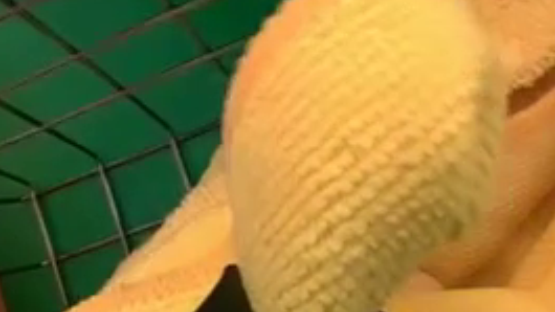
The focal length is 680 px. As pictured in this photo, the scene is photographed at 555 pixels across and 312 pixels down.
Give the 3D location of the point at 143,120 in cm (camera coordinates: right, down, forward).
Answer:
(-4.7, -1.2, 23.3)

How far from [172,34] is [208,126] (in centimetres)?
3.5

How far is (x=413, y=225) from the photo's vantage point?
7.5 centimetres

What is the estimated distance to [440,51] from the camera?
0.248 feet

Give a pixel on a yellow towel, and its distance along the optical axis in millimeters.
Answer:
(348, 231), 74 millimeters

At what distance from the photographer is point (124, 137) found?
0.767ft

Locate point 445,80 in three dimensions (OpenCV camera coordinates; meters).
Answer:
(0.017, -0.008, 0.074)

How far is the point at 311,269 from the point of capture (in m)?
0.075

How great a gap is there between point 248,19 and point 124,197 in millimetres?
74

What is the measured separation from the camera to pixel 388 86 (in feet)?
0.246

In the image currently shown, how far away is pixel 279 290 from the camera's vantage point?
0.077 m

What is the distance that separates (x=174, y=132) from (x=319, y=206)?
161mm

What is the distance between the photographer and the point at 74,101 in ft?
0.779

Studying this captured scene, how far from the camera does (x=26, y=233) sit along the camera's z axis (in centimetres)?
23.7
